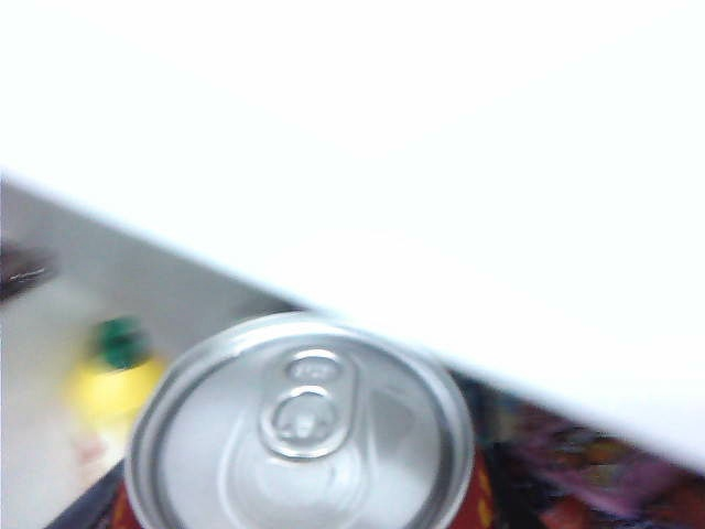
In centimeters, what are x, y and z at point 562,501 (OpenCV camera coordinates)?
(18.3, 21.5, 45.3)

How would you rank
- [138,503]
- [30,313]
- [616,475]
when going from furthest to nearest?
1. [616,475]
2. [30,313]
3. [138,503]

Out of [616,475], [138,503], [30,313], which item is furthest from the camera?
[616,475]

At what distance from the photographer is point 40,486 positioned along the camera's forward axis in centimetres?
34.1

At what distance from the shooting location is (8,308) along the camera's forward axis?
27.5 centimetres

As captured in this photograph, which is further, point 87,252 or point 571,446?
point 571,446

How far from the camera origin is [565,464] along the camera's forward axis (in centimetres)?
46.0

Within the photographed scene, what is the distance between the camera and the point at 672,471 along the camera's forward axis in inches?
16.65

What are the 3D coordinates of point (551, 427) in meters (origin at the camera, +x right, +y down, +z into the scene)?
(0.204, 0.174, 0.533)

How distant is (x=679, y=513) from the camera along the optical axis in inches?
15.26

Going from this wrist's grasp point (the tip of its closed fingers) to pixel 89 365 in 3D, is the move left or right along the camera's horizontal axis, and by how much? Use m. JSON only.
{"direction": "left", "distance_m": 0.161}

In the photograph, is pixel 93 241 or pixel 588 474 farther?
pixel 588 474

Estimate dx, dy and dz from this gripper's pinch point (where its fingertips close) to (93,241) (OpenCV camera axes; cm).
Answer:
(-15.7, -5.0, 21.8)

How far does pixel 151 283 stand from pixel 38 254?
103 millimetres

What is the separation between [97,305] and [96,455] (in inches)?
4.00

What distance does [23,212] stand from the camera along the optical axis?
0.27m

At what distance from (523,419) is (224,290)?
365 millimetres

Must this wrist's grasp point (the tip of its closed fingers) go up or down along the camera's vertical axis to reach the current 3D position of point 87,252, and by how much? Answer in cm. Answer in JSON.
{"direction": "up", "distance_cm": 4.3}

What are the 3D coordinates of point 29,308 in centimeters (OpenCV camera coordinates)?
(-18.8, 2.6, 28.7)

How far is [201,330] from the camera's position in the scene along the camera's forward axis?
1.501 ft

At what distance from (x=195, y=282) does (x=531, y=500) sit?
0.38m

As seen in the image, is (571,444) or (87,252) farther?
(571,444)

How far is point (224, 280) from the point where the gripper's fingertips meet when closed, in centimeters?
39.4

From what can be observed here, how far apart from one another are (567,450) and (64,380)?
0.43 meters

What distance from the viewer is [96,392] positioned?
1.032 feet

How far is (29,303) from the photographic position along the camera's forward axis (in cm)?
28.5

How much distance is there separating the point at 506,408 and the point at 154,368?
1.334 feet
